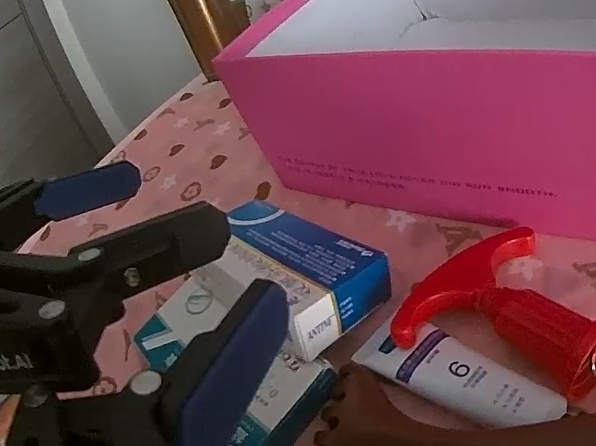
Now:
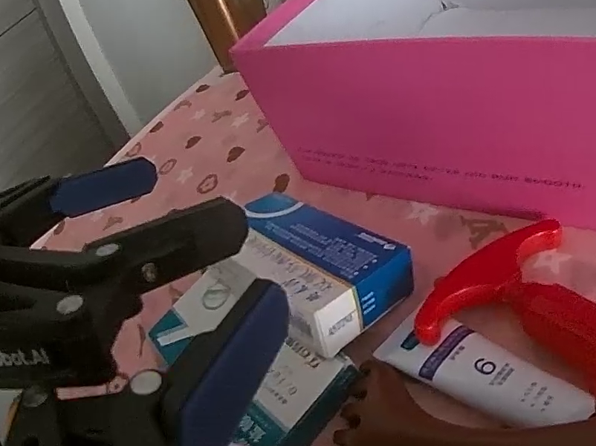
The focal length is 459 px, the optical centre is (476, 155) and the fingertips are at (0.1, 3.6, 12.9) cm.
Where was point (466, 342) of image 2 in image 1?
[441, 346]
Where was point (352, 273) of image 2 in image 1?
[331, 279]
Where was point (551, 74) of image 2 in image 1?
[522, 87]
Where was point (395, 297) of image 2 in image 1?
[373, 303]
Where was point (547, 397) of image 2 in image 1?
[518, 398]
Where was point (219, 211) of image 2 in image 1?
[203, 215]
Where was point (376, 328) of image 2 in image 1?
[354, 332]
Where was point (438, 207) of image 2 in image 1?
[415, 215]
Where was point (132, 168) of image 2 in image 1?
[117, 171]
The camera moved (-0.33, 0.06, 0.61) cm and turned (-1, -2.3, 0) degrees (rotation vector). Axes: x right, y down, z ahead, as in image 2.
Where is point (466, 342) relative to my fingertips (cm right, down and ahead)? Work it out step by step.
Same point in image 1: (441, 346)
Lens distortion: too large to triangulate
Estimated depth ~ 17.1 cm
Right of the camera ~ -0.4 cm
Down from the camera ~ 7.4 cm
Offset = (right, down, depth) - fingertips = (-0.4, 7.4, 17.1) - (0.1, 3.6, 12.9) = (-0.5, 3.8, 4.2) cm
Between the fingers? no
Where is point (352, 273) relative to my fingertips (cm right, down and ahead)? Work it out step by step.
Same point in image 1: (331, 279)
Lens distortion: small
With the camera's turn undone = (331, 279) rotated by (1, 2.3, 0) degrees = (352, 269)
Disparity in y = 269 - 273 = -4 px, too small to triangulate
Estimated depth ~ 18.5 cm
Right of the camera ~ -5.3 cm
Down from the camera ~ 5.0 cm
Offset = (right, down, depth) - fingertips = (-5.3, 5.0, 18.5) - (0.1, 3.6, 12.9) = (-5.4, 1.4, 5.6) cm
Between the fingers? no
